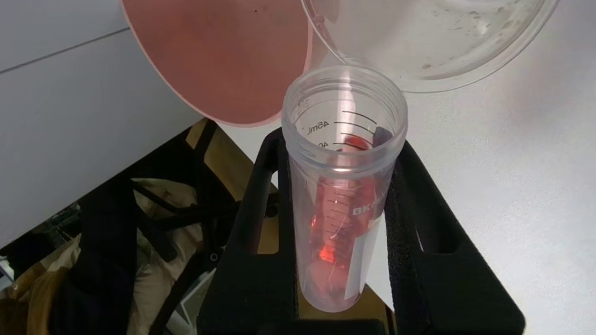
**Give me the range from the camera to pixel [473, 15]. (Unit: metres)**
I'd say 0.195m.

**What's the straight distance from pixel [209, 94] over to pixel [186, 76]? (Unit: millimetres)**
They're about 22mm apart.

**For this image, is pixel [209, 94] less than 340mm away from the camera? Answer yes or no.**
yes

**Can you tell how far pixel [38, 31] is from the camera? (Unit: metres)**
0.313m.

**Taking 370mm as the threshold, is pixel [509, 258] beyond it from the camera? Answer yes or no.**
no

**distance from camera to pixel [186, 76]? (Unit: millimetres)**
That's 261mm.

